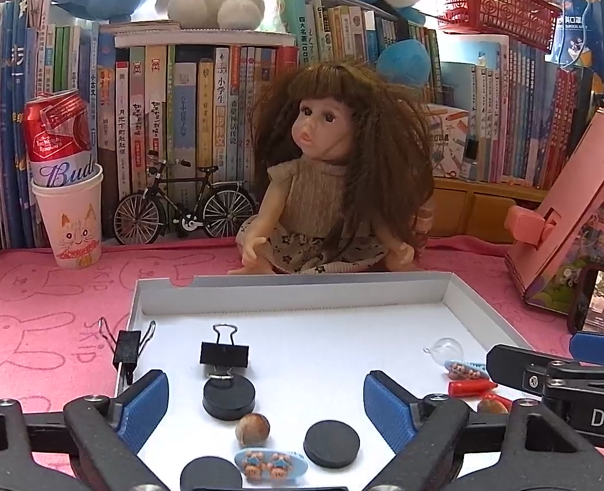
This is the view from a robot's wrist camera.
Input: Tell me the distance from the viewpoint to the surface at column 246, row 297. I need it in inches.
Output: 13.5 inches
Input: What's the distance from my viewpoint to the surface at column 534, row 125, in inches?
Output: 23.1 inches
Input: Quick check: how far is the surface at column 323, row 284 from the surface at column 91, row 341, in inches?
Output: 8.0 inches
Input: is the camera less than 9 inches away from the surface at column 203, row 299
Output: No
